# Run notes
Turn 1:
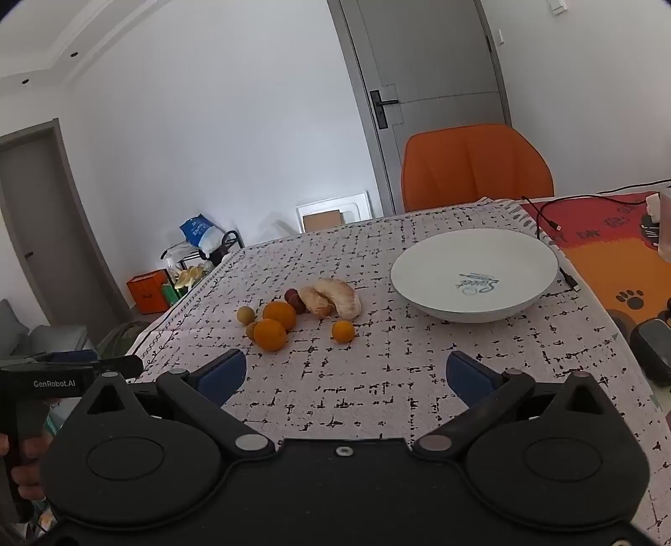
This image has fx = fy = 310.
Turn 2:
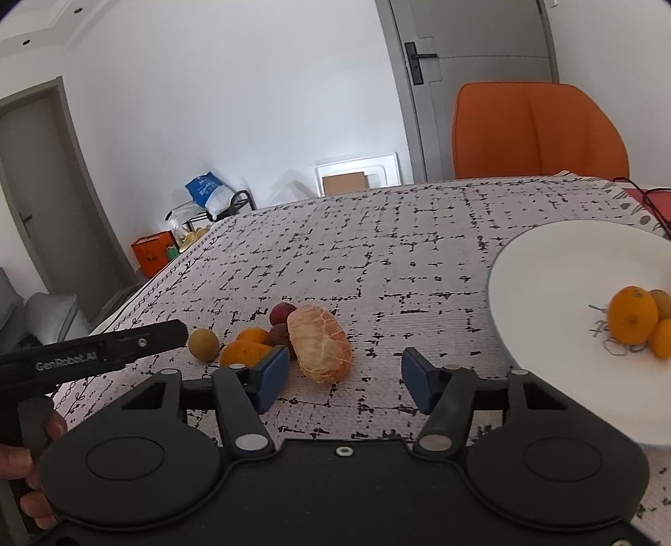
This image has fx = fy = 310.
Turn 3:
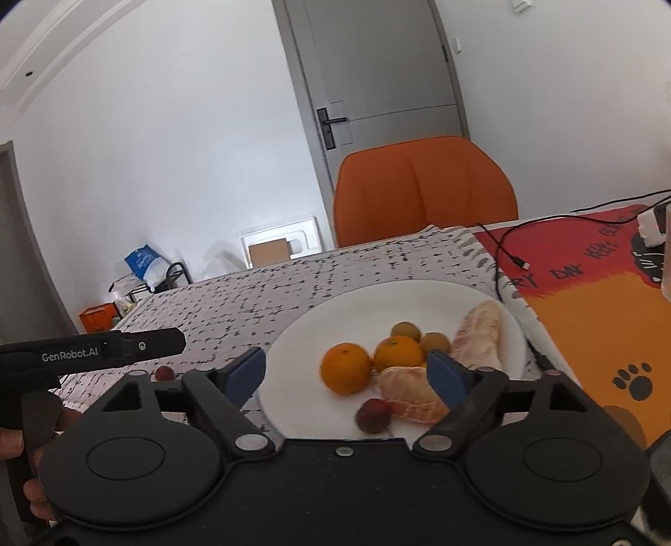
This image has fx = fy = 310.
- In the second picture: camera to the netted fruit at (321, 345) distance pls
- Estimated at 17 centimetres.
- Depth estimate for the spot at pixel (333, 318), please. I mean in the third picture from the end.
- Somewhere near 40 centimetres.
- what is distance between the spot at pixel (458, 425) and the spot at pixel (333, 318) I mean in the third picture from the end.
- They're about 34 centimetres apart.
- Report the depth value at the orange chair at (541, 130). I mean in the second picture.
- 58 centimetres, roughly.
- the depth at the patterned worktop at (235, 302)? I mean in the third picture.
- Roughly 46 centimetres from the viewpoint.
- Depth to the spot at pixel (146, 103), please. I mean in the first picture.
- About 171 centimetres.
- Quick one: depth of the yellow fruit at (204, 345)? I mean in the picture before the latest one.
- The camera is 23 centimetres from the yellow fruit at (204, 345).
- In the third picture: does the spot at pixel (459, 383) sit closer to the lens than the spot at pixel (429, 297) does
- Yes
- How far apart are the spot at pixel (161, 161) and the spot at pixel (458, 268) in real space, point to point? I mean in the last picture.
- Close to 194 centimetres.
